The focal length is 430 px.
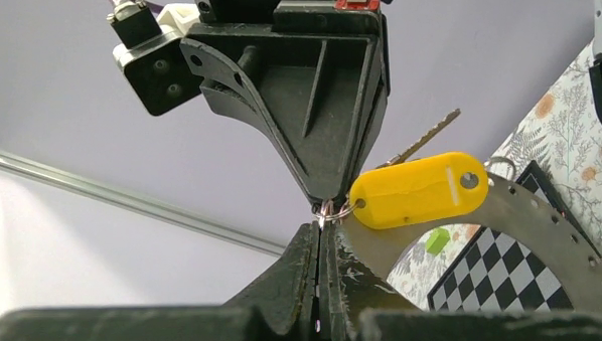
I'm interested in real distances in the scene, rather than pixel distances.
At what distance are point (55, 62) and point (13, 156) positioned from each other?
302 mm

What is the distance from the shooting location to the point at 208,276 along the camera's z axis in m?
0.955

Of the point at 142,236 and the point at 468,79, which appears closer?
the point at 468,79

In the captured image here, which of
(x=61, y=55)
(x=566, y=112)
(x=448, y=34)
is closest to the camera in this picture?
(x=566, y=112)

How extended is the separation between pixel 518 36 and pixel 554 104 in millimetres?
117

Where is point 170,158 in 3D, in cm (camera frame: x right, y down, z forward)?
(-26.9, -2.5, 92.3)

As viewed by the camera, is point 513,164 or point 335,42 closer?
point 335,42

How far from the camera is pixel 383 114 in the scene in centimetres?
21.2

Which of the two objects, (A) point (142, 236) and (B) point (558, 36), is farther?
(A) point (142, 236)

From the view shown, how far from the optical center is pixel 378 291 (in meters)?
0.084

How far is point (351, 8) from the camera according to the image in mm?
189

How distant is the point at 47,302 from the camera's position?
0.823m

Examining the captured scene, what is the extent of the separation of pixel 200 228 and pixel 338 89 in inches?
34.67

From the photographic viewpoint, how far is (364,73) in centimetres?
18.3

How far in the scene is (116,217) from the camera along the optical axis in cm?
98.6

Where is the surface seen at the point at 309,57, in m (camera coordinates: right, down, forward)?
(0.004, -0.053, 0.205)

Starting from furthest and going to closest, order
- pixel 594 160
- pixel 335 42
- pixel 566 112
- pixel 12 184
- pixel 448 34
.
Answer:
pixel 12 184 → pixel 448 34 → pixel 566 112 → pixel 594 160 → pixel 335 42

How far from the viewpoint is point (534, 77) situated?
677 mm

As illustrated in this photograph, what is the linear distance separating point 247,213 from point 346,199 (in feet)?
2.789

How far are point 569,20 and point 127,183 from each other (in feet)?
2.968

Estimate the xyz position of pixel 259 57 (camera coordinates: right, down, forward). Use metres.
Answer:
(-0.020, -0.054, 0.210)

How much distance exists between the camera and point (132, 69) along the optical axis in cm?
24.8

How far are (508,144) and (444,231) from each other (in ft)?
0.686
